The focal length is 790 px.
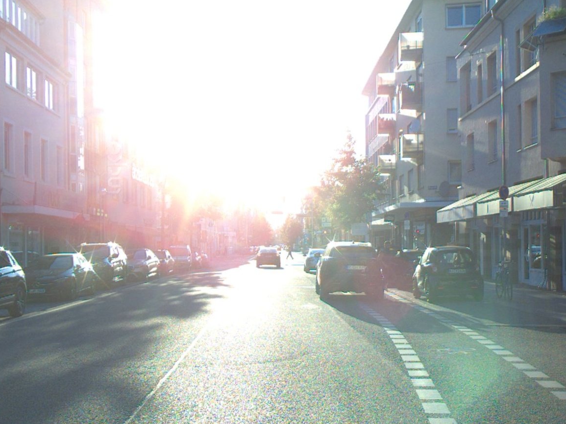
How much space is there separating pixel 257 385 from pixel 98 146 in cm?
4200

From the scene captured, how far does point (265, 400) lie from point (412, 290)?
827 inches

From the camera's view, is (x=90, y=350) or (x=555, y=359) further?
(x=90, y=350)

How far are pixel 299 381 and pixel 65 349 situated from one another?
5.01 meters

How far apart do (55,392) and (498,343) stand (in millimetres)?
7310

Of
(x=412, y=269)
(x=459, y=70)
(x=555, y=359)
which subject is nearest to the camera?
(x=555, y=359)

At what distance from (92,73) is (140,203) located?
1673 centimetres

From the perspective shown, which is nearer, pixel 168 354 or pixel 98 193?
pixel 168 354

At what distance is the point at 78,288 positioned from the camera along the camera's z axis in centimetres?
2650

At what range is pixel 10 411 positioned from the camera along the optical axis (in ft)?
25.5

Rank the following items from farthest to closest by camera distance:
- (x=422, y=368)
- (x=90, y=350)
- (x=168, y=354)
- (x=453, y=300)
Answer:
1. (x=453, y=300)
2. (x=90, y=350)
3. (x=168, y=354)
4. (x=422, y=368)

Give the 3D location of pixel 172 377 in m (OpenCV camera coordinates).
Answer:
(-1.30, 1.88, 9.49)

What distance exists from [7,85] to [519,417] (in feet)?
98.0

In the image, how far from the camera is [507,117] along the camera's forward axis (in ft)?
101

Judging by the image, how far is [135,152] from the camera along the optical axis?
61631 millimetres

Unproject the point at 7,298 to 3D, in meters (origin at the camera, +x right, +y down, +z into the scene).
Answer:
(-6.29, 1.91, 18.69)

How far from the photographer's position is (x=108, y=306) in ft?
73.1

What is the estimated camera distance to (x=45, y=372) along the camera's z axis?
10.2 metres

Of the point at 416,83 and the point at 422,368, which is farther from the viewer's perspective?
the point at 416,83

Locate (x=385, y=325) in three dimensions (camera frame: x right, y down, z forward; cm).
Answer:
(207, 219, 1586)

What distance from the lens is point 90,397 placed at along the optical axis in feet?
27.2

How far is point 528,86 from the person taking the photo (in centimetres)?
2817

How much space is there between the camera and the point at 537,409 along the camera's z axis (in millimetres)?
7389
